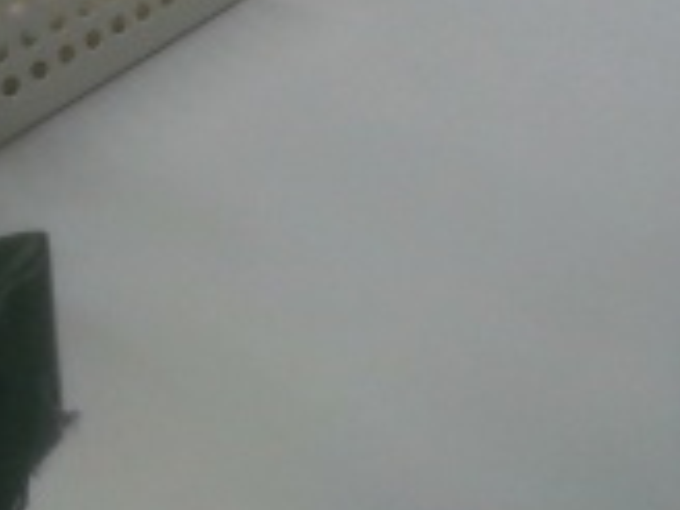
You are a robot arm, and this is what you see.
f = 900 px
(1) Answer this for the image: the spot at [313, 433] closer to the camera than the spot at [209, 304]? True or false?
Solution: true
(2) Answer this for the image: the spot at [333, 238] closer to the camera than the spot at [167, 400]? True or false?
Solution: false
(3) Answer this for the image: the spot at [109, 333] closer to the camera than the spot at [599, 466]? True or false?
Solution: false
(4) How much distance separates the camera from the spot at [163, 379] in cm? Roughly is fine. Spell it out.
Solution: twenty-seven centimetres
